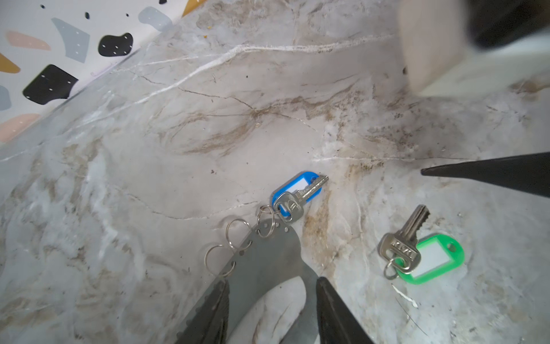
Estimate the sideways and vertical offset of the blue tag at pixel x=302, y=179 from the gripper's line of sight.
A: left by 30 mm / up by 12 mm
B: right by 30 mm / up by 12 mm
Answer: B: right by 30 mm / up by 12 mm
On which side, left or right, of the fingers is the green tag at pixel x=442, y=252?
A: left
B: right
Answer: B: right
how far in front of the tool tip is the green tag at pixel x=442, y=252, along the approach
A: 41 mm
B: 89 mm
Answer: A: 41 mm
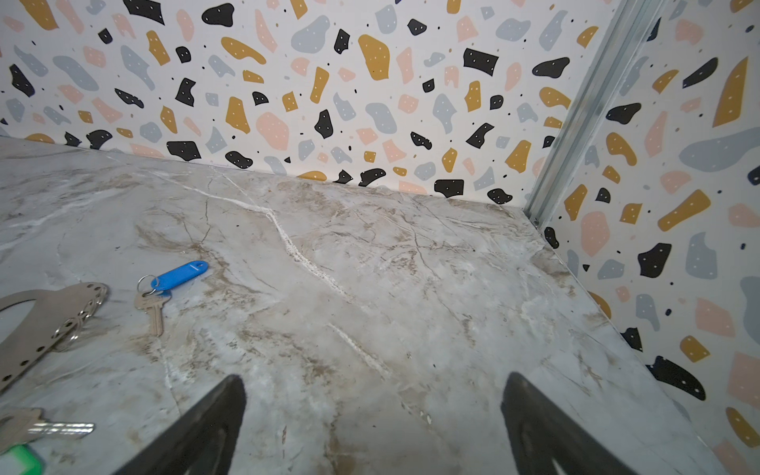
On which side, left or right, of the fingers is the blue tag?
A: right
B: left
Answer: B: left
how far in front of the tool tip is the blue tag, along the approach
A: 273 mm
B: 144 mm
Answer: B: 144 mm
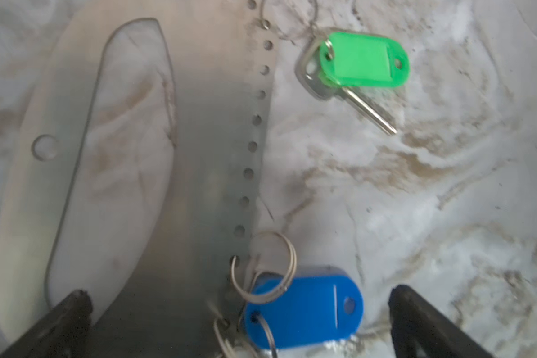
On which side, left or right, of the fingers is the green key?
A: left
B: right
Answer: B: right
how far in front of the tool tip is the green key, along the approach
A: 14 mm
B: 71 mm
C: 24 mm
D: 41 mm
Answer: B: 71 mm
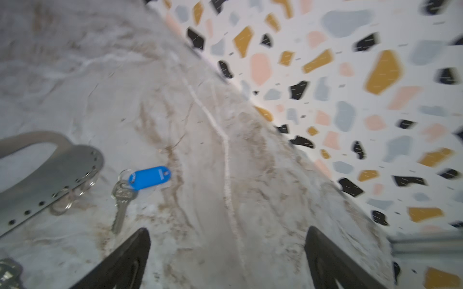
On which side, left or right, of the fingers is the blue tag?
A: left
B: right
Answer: A: left
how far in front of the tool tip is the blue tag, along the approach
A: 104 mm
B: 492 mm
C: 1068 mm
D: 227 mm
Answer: A: 104 mm
